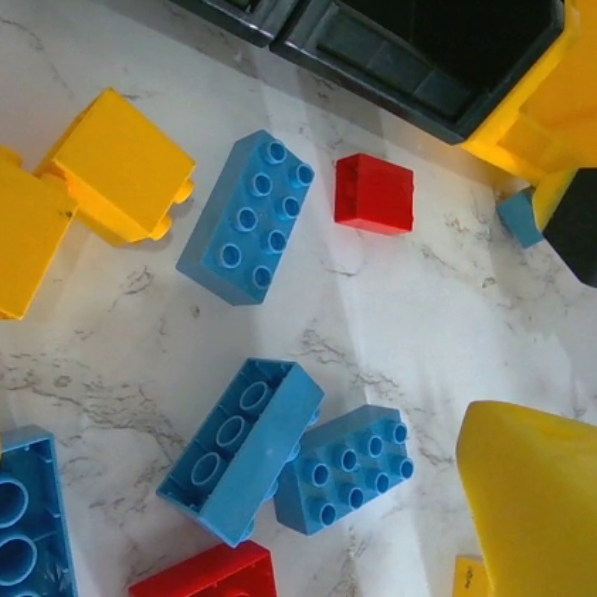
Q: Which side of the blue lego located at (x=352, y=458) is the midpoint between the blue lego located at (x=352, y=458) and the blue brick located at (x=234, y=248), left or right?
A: left
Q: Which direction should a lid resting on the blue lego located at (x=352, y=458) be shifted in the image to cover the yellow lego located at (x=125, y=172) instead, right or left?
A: left
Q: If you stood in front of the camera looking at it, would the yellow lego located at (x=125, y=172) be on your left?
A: no
